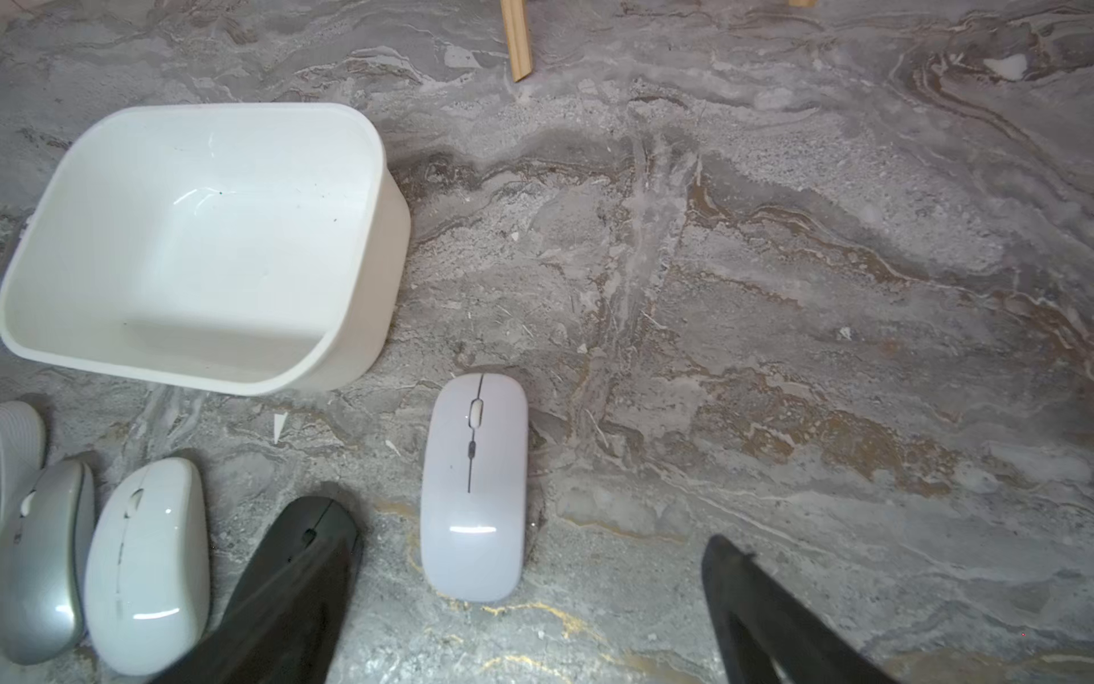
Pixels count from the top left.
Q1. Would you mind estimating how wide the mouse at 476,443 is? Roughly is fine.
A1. About 5 centimeters

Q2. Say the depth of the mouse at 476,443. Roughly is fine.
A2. About 21 centimeters

